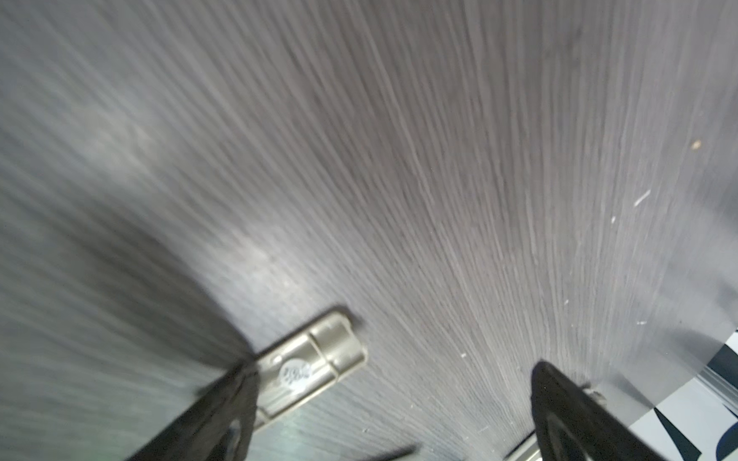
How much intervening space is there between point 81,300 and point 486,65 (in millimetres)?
115

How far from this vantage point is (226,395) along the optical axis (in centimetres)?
8.5

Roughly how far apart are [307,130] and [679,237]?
252mm

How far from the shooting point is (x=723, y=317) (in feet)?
1.291

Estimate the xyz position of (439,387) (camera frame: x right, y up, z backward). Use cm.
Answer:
(4.2, -8.6, -16.6)

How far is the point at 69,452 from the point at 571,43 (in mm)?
192

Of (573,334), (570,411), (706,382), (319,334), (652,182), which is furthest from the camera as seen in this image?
(706,382)

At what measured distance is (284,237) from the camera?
82mm

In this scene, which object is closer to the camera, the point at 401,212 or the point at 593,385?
the point at 401,212

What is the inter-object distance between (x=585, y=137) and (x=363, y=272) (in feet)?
0.308

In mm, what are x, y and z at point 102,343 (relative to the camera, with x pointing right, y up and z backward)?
(-70, -28, -82)

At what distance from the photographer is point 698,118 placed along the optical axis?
11.5 centimetres

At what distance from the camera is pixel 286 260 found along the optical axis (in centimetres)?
8.6

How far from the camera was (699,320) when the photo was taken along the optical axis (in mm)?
339

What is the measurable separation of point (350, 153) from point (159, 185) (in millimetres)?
43

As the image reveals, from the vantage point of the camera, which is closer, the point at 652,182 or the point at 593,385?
the point at 652,182

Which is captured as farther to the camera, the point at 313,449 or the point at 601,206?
the point at 313,449

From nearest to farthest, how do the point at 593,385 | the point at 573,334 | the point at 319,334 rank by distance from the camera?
the point at 319,334
the point at 573,334
the point at 593,385

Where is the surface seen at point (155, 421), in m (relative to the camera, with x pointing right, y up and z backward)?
(-0.071, -0.060, -0.104)

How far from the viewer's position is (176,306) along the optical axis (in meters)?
0.082

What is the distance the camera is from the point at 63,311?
2.90 inches

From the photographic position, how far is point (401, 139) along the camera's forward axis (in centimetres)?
7.6

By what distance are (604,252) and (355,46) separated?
169 millimetres
